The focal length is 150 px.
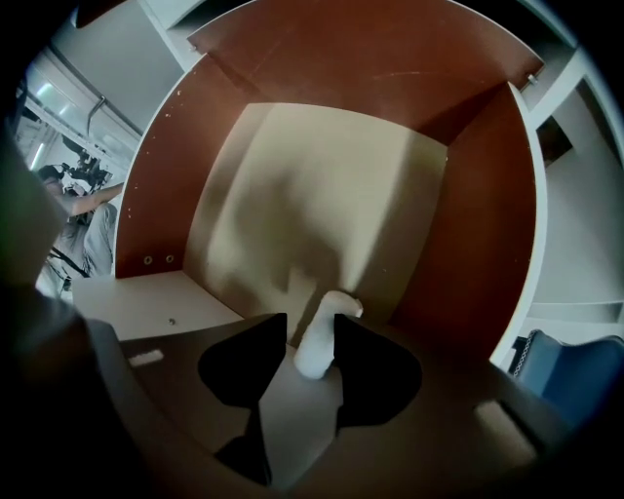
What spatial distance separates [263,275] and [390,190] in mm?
148

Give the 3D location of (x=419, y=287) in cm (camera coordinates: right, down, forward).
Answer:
(9.1, 3.4, 10.5)

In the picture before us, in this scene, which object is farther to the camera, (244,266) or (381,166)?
(244,266)

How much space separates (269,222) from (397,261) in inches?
5.00

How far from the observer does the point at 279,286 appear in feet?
0.466

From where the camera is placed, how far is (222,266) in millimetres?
154

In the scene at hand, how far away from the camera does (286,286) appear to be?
141mm

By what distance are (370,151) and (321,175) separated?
0.180ft

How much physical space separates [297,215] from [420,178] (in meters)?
0.126

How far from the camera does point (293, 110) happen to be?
13.7cm

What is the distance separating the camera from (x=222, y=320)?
0.133 metres

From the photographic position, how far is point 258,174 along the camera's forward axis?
5.69 inches

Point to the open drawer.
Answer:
(469, 225)

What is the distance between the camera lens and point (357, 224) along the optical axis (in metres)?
0.129

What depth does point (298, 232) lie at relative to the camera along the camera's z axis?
0.452 ft

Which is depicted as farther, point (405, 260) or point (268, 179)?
point (268, 179)

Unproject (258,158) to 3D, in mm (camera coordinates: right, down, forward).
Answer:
(-58, -98, 145)

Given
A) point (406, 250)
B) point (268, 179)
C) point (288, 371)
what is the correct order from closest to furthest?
point (288, 371), point (406, 250), point (268, 179)
